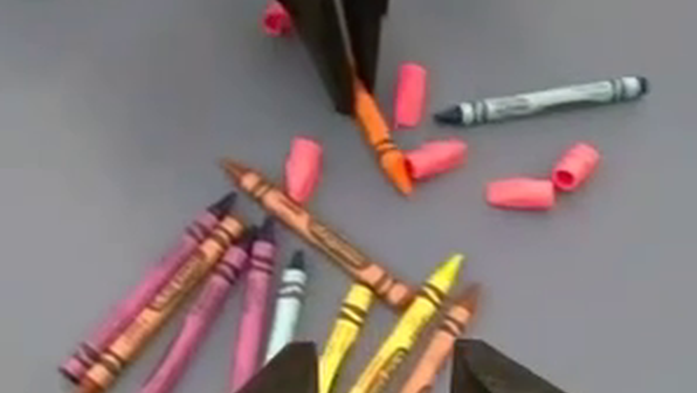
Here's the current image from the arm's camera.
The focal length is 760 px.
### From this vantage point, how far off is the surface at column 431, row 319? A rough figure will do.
280 millimetres.

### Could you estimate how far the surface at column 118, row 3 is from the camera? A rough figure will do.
342 millimetres.

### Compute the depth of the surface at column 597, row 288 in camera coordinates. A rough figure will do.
291 millimetres.

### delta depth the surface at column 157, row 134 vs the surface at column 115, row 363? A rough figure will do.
52 millimetres.

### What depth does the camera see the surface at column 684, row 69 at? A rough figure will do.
342 millimetres.

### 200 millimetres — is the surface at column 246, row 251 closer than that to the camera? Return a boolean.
False

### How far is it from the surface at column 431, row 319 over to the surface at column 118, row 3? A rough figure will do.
198 millimetres.

